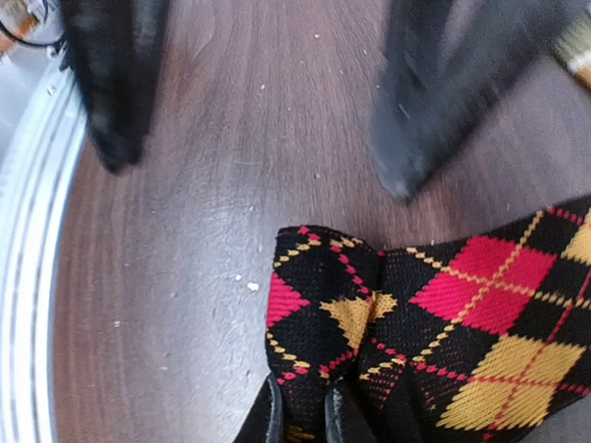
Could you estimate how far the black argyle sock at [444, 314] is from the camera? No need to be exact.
9 cm
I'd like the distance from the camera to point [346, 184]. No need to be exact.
12 cm
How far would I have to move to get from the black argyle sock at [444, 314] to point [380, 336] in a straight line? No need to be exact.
2 cm
